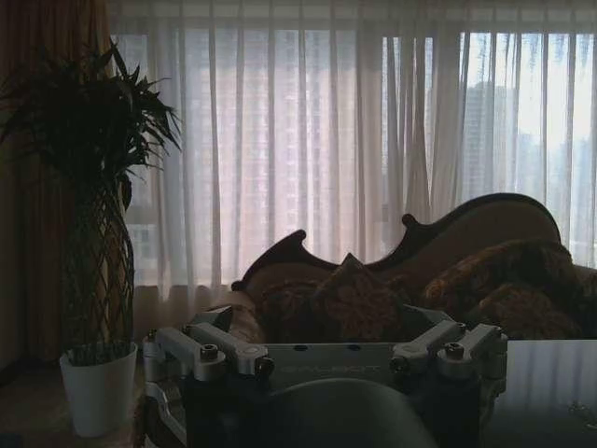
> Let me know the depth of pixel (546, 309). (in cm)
The camera is 145.2 cm from pixel (546, 309).
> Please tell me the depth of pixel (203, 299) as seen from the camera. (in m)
About 2.462 m from the camera.
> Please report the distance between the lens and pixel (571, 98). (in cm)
248.3 cm, roughly.
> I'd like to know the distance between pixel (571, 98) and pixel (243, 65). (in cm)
Around 222.2 cm, point to point.
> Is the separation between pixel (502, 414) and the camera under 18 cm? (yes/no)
no
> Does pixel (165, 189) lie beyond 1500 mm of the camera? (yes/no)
yes
